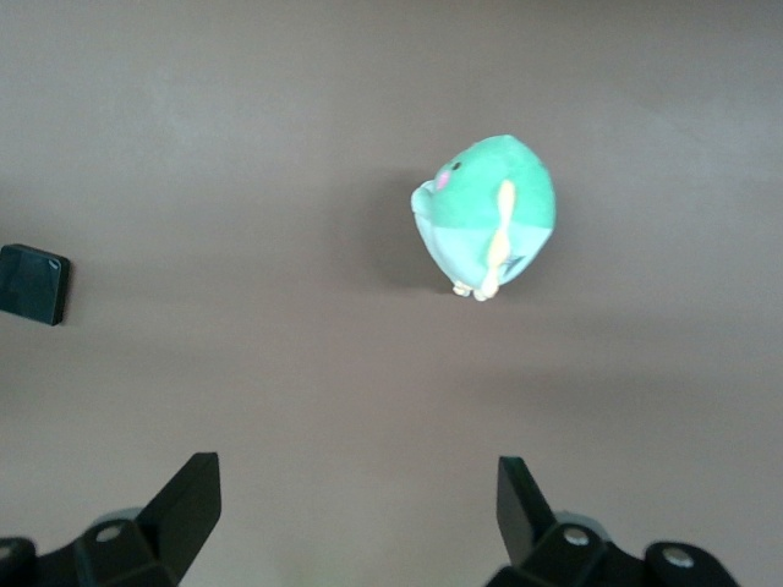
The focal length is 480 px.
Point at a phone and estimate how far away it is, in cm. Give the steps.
Pixel: (32, 285)
Edges: (26, 318), (37, 249)
Span in the image = √((37 − 26)² + (318 − 249)²) = 70 px
Actual span ≈ 8.6 cm
Depth = focal length × actual span / span in the image = 480 × 8.6 / 70 = 59.0 cm
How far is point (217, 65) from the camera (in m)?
0.516
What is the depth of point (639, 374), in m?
0.575
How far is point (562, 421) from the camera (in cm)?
59.0
